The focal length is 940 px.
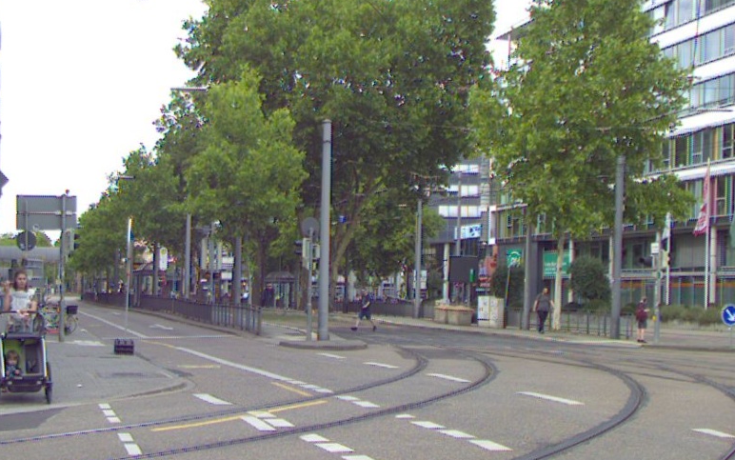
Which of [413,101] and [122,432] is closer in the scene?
[122,432]

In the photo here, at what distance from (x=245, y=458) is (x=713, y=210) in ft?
208

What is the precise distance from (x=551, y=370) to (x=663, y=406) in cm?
522

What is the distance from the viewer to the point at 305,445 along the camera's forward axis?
29.0 ft

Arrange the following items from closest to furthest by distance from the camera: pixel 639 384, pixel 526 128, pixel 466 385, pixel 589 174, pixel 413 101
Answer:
pixel 466 385 < pixel 639 384 < pixel 526 128 < pixel 589 174 < pixel 413 101

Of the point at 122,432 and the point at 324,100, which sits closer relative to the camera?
the point at 122,432

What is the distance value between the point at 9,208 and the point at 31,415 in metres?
18.0

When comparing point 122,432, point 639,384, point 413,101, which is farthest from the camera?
point 413,101

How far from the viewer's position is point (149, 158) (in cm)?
5945

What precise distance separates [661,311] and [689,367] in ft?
129

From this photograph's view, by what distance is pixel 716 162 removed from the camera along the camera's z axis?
6665 cm

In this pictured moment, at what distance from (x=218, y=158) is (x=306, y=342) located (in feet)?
37.4

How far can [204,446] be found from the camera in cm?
867

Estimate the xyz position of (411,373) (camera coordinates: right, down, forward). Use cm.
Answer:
(71, 240, 1644)

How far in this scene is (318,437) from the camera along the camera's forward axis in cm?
932

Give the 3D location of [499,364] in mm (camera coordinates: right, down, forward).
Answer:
(2547, 2604, 19317)

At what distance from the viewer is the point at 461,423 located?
35.5 feet

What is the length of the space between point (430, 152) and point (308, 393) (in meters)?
47.9

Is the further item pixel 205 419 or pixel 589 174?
pixel 589 174

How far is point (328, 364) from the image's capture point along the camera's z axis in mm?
18022

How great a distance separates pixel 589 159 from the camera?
1624 inches

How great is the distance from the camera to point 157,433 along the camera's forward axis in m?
9.13

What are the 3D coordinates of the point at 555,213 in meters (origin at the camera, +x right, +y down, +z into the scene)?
(7.08, -0.55, 38.27)
